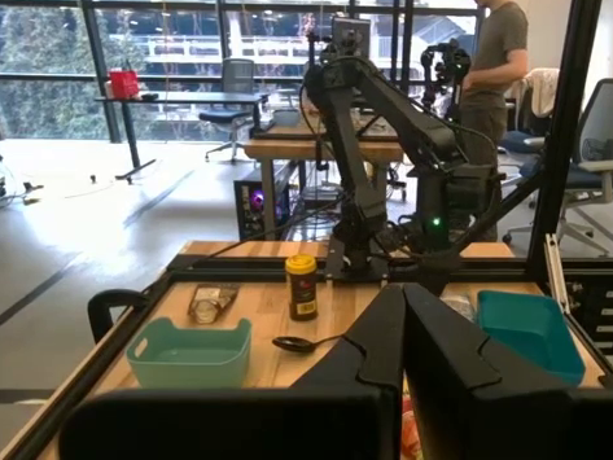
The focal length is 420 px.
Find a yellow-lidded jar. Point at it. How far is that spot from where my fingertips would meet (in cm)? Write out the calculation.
Where the fingertips would meet: at (407, 304), depth: about 11.0 cm
Yellow-lidded jar: at (301, 264), depth: about 68.6 cm
Forward = object depth - fingertip depth = 68.6 - 11.0 = 57.6 cm
Right of the fingertips: about -11.9 cm
Down from the fingertips: about 3.7 cm
Distance = sqrt(forward^2 + right^2 + down^2) = sqrt(57.6^2 + (-11.9)^2 + 3.7^2) = 58.9 cm
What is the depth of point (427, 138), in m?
0.623
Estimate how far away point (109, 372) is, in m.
0.588
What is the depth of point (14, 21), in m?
4.001
